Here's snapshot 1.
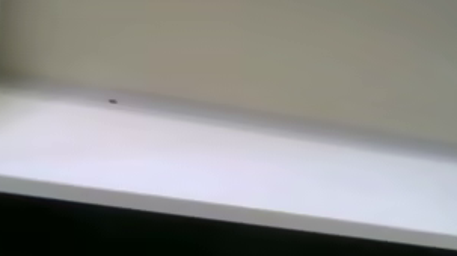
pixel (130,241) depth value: 38.3 centimetres.
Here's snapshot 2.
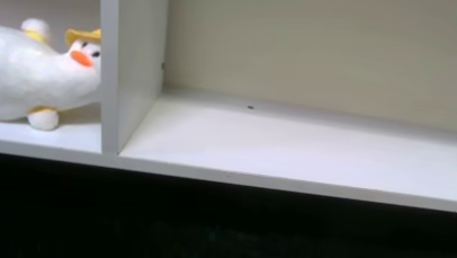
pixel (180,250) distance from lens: 33.0 centimetres.
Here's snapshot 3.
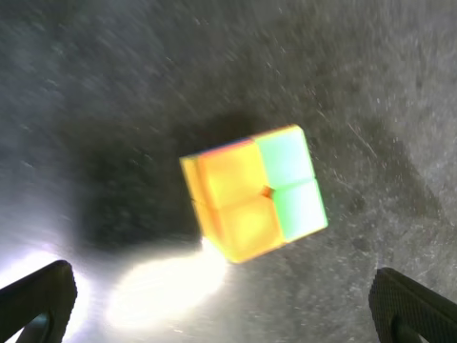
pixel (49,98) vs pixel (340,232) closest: Pixel (49,98).
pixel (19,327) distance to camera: 7.1 centimetres.
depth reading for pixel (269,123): 19.3 centimetres.
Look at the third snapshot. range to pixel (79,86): 16.0 centimetres.
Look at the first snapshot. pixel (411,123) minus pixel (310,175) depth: 15.2 centimetres.
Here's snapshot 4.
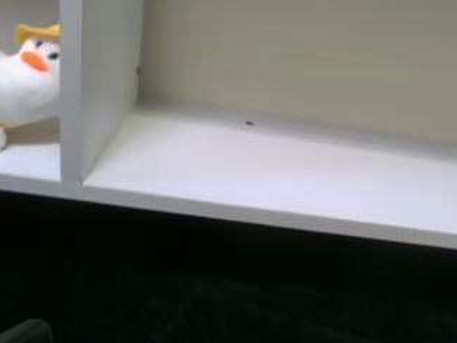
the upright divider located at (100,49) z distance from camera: 31.1 centimetres.
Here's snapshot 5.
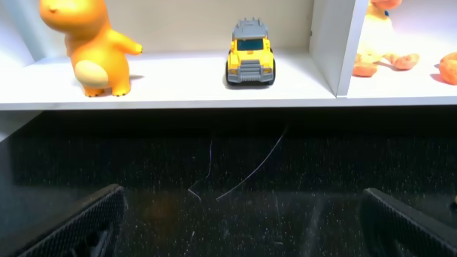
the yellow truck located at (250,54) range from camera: 31.1 centimetres.
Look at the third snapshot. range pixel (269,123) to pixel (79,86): 10.8 centimetres.
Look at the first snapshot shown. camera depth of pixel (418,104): 54.0 centimetres.
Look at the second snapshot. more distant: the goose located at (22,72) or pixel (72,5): Pixel (72,5).
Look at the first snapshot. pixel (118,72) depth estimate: 46.0 centimetres.
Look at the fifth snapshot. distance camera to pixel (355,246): 23.4 centimetres.
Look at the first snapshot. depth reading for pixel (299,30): 48.2 centimetres.
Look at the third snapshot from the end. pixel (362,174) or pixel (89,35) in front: Pixel (89,35).
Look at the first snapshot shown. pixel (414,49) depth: 51.3 centimetres.
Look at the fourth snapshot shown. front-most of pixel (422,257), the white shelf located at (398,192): The white shelf located at (398,192).
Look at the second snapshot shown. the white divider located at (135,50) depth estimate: 32.4 centimetres.
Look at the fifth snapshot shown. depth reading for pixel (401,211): 7.7 centimetres.
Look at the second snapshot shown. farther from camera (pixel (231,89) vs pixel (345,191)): Pixel (231,89).
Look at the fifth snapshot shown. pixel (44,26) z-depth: 46.9 centimetres.
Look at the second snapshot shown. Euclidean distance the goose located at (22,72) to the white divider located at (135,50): 8.4 centimetres.
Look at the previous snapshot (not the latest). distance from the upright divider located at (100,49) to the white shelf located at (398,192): 23.8 centimetres.
